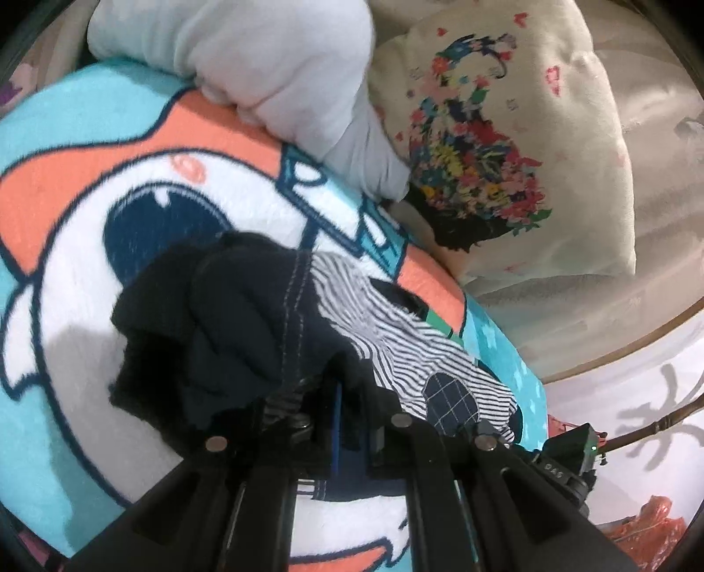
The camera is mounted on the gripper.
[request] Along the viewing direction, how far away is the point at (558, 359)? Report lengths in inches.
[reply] 21.1
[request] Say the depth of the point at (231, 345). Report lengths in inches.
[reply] 4.6
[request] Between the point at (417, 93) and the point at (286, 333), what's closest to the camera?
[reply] point at (286, 333)
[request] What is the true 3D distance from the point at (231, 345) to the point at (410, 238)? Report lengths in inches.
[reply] 10.2
